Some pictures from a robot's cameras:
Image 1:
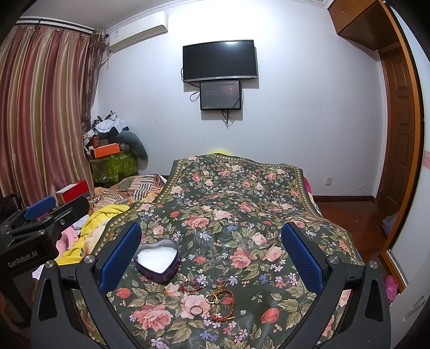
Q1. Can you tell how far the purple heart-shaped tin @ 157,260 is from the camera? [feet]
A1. About 1.0 feet.

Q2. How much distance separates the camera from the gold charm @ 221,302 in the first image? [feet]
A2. About 0.7 feet.

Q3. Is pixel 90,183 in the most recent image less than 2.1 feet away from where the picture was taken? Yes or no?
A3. No.

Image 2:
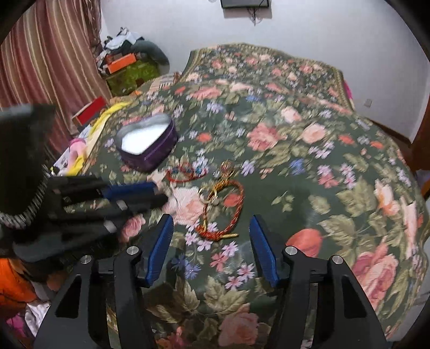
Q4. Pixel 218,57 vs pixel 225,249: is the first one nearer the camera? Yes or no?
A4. No.

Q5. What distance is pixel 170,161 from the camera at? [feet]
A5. About 0.7 feet.

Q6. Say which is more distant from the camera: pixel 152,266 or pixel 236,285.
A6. Pixel 236,285.

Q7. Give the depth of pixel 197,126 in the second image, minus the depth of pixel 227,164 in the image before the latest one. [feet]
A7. -2.3 feet.

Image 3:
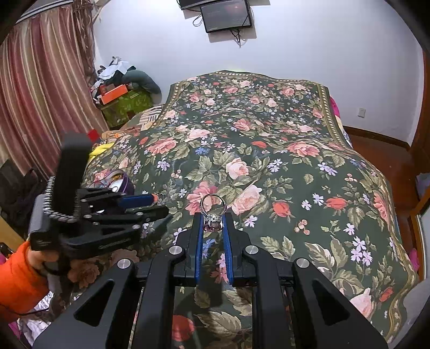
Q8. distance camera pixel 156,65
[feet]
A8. About 4.6 feet.

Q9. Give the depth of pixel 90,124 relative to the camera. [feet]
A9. About 4.8 feet.

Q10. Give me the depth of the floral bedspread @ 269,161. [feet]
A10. About 0.7 feet.

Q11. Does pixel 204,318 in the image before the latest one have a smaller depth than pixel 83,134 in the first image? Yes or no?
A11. Yes.

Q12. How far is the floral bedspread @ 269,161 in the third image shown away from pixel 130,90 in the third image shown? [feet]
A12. About 5.6 feet.

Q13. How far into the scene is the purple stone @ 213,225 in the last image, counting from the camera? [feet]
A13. About 0.4 feet.

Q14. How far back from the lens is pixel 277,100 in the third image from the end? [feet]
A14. About 4.5 feet.

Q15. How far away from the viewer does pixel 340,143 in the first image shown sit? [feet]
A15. About 4.4 feet.

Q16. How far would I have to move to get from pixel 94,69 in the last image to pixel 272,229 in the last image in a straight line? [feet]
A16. About 8.1 feet.

